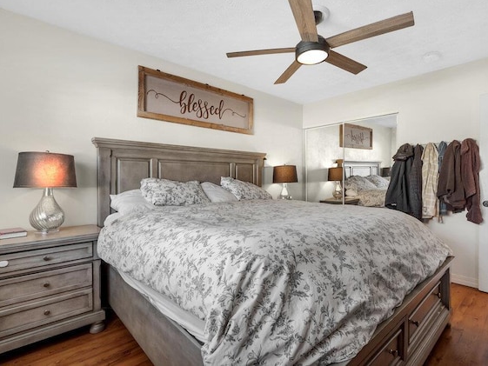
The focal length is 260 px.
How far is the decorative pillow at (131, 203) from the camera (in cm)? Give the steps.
Edges: (110, 195), (153, 207)
Physical size ~ 39.5 cm
Size in pixels = sqrt((153 - 110)**2 + (207 - 195)**2) = 45 px
Distance from the camera = focal length * physical size / size in pixels = 260 * 39.5 / 45 = 228.2 cm
